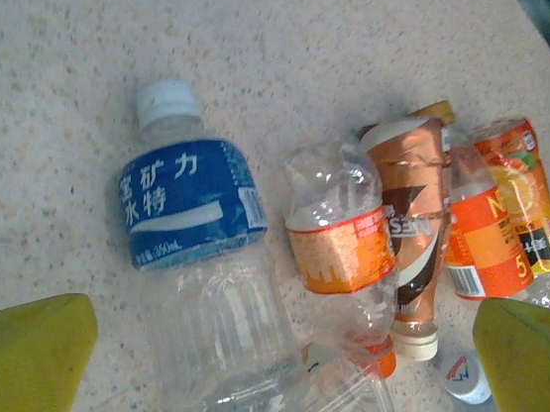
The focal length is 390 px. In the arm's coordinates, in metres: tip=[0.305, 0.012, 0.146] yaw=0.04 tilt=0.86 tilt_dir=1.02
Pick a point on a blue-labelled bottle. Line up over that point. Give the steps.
Blue-labelled bottle: pixel (226, 352)
Where the gripper would land: (176, 288)
Gap right in the picture ≈ 0.017 m
Gap up in the picture ≈ -0.025 m
Picture right, in the arm's axes = (cos(yaw), sin(yaw)) = (cos(0.04), sin(0.04)) = (0.999, 0.040)
Picture up, in the arm's axes = (-sin(yaw), cos(yaw)) = (-0.040, 0.999)
Move = gap right · picture right + gap up · picture up = 0.017 · (0.999, 0.040) + (-0.025) · (-0.040, 0.999) = (0.018, -0.024) m
Goal = tip + move = (0.305, 0.012) + (0.018, -0.024) = (0.323, -0.012) m
Distance to move = √(0.018² + (-0.024)²) = 0.030 m
Already lined up (within 0.02 m)? 0.030 ≥ 0.02, so no
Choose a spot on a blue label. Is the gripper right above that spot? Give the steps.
Blue label: pixel (189, 198)
Where the gripper would land: (176, 288)
Gap right in the picture ≈ 0.000 m
Gap up in the picture ≈ 0.037 m
Picture right, in the arm's axes = (cos(yaw), sin(yaw)) = (cos(0.04), sin(0.04)) = (0.999, 0.040)
Picture up, in the arm's axes = (-sin(yaw), cos(yaw)) = (-0.040, 0.999)
Move = gap right · picture right + gap up · picture up = 0.000 · (0.999, 0.040) + 0.037 · (-0.040, 0.999) = (-0.001, 0.037) m
Goal = tip + move = (0.305, 0.012) + (-0.001, 0.037) = (0.304, 0.049) m
Distance to move = √((-0.001)² + 0.037²) = 0.037 m
Lined up (within 0.02 m)? 0.037 ≥ 0.02, so no
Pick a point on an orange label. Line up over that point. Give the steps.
Orange label: pixel (343, 257)
Where the gripper would land: (176, 288)
Gap right in the picture ≈ 0.092 m
Gap up in the picture ≈ 0.013 m
Picture right, in the arm's axes = (cos(yaw), sin(yaw)) = (cos(0.04), sin(0.04)) = (0.999, 0.040)
Picture up, in the arm's axes = (-sin(yaw), cos(yaw)) = (-0.040, 0.999)
Move = gap right · picture right + gap up · picture up = 0.092 · (0.999, 0.040) + 0.013 · (-0.040, 0.999) = (0.091, 0.017) m
Goal = tip + move = (0.305, 0.012) + (0.091, 0.017) = (0.396, 0.029) m
Distance to move = √(0.091² + 0.017²) = 0.093 m
Already lined up (within 0.02 m)? 0.093 ≥ 0.02, so no
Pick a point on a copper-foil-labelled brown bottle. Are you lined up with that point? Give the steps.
Copper-foil-labelled brown bottle: pixel (407, 149)
Where the gripper would land: (176, 288)
Gap right in the picture ≈ 0.136 m
Gap up in the picture ≈ 0.079 m
Picture right, in the arm's axes = (cos(yaw), sin(yaw)) = (cos(0.04), sin(0.04)) = (0.999, 0.040)
Picture up, in the arm's axes = (-sin(yaw), cos(yaw)) = (-0.040, 0.999)
Move = gap right · picture right + gap up · picture up = 0.136 · (0.999, 0.040) + 0.079 · (-0.040, 0.999) = (0.133, 0.084) m
Goal = tip + move = (0.305, 0.012) + (0.133, 0.084) = (0.438, 0.096) m
Distance to move = √(0.133² + 0.084²) = 0.157 m
Lined up (within 0.02 m)? 0.157 ≥ 0.02, so no
